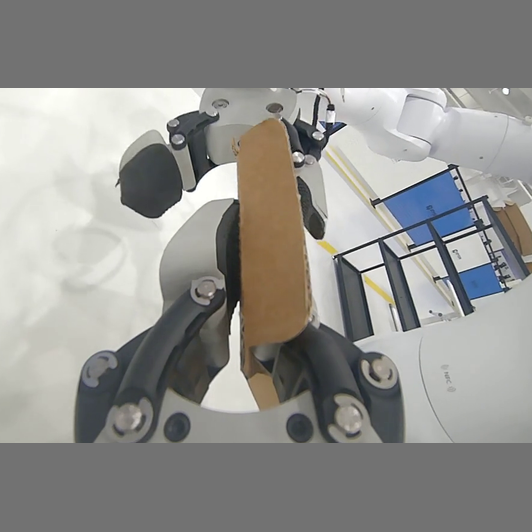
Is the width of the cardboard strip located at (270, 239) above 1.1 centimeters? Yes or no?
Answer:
yes
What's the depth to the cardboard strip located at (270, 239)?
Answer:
approximately 10 centimeters
